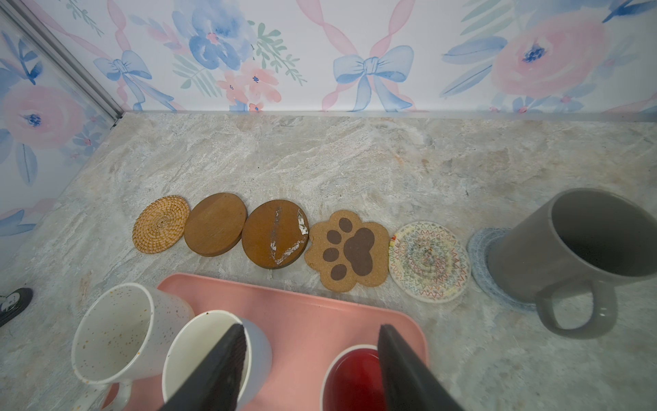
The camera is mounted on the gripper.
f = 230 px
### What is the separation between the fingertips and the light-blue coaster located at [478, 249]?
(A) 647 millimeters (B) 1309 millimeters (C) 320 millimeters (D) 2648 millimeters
C

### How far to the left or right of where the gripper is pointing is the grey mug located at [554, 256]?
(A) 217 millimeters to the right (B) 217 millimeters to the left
A

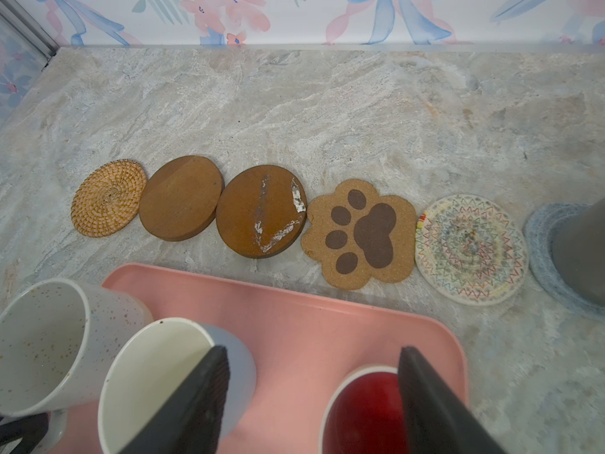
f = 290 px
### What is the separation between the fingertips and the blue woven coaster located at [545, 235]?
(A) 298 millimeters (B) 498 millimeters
A

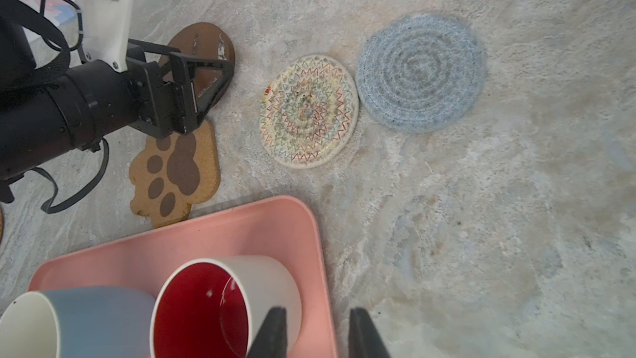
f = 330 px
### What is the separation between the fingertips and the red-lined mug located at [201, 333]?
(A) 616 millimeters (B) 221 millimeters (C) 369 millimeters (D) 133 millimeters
B

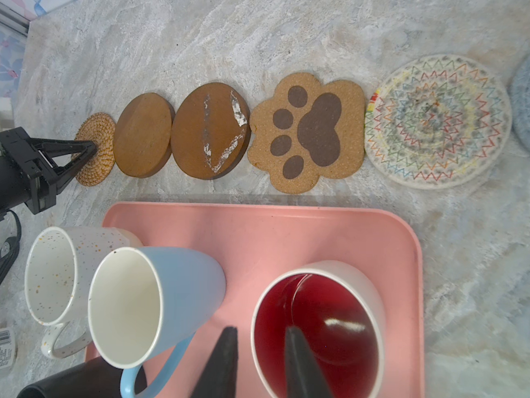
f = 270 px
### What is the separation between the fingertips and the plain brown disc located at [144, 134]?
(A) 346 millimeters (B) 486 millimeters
A

